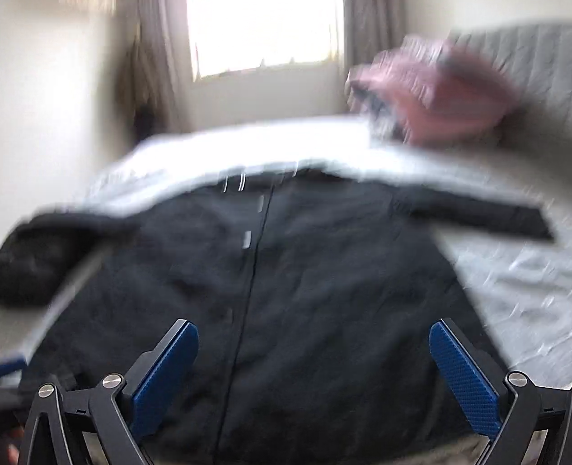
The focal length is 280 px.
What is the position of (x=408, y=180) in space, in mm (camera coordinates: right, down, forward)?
(277, -121, 579)

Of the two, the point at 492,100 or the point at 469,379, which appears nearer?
the point at 469,379

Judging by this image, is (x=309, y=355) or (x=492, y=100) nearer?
(x=309, y=355)

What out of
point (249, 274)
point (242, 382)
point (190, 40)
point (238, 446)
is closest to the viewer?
point (238, 446)

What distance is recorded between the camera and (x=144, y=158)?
3.629 feet

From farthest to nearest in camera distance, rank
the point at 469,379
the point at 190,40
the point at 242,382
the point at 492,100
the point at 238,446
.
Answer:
the point at 190,40 → the point at 492,100 → the point at 242,382 → the point at 238,446 → the point at 469,379

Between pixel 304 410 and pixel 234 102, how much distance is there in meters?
2.319

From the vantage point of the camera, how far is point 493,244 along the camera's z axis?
0.325 meters

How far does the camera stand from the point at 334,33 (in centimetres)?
188.7

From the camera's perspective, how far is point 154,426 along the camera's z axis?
0.212 ft

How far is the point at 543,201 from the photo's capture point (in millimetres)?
417

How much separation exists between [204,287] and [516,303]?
14.57 inches

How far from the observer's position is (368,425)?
158mm

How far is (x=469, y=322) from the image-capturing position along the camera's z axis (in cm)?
21.5

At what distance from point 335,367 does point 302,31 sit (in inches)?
98.50

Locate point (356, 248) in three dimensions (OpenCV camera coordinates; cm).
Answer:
(9.1, 2.1, 35.0)

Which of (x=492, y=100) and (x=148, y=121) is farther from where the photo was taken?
(x=148, y=121)

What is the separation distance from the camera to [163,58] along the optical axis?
1.766 metres

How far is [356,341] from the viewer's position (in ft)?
0.737

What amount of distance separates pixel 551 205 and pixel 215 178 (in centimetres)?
80.6

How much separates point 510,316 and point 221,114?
2.337m

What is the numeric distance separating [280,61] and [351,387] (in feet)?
7.994

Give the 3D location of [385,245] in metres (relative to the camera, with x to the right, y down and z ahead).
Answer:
(0.128, 0.017, 0.343)
